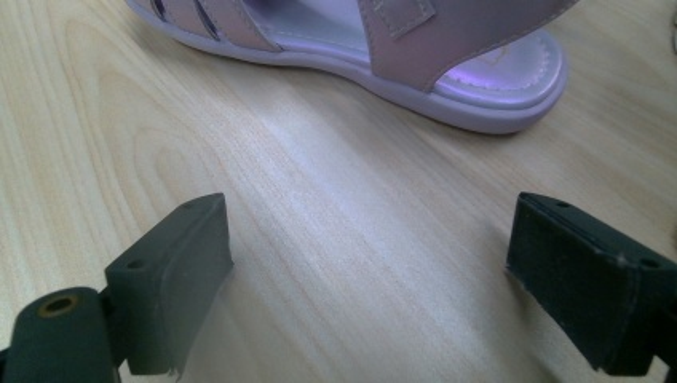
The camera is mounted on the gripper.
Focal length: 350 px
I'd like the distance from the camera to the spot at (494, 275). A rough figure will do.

Looking through the camera, the spot at (494, 275) is about 4 in away.

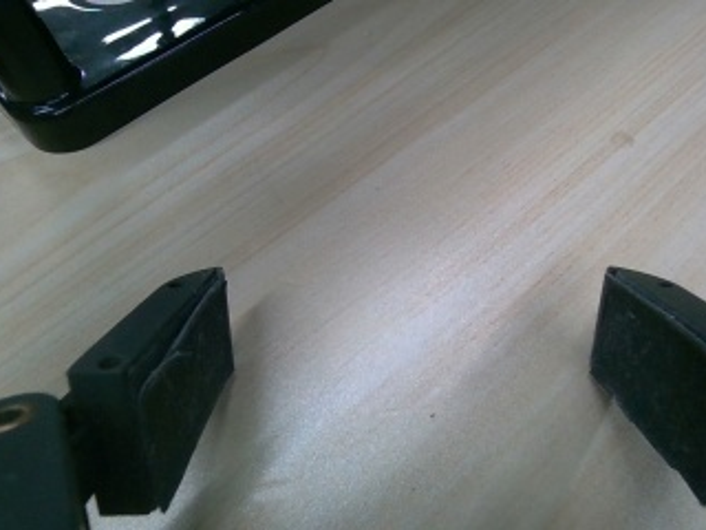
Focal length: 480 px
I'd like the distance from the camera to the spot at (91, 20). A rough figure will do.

Looking through the camera, the spot at (91, 20) is about 6 in away.

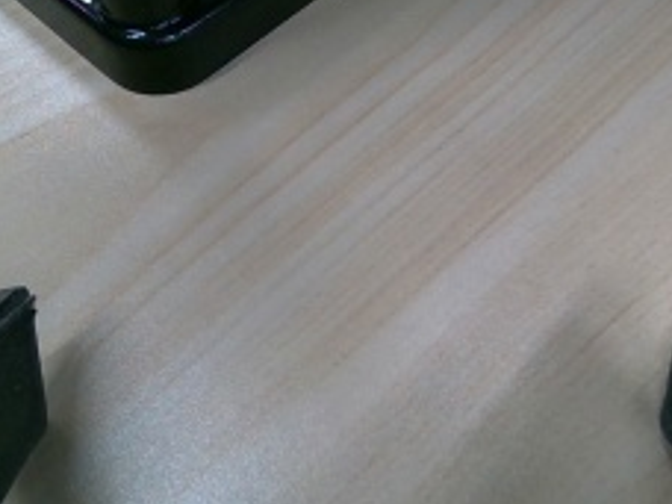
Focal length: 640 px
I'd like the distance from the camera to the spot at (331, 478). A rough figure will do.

Looking through the camera, the spot at (331, 478) is about 4 in away.

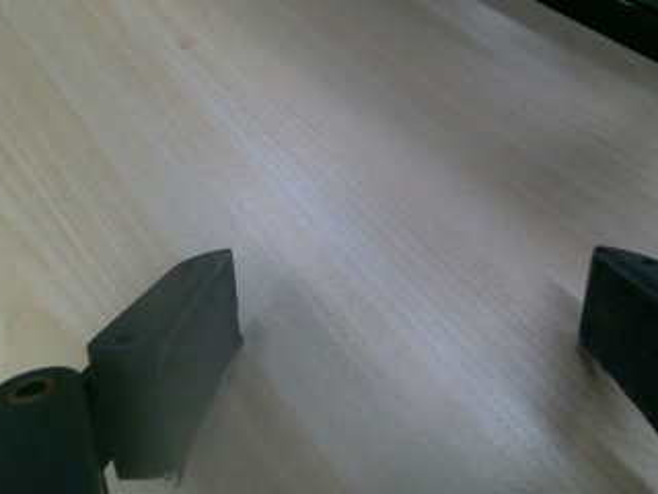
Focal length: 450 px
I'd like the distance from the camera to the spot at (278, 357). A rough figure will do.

Looking through the camera, the spot at (278, 357) is about 4 in away.

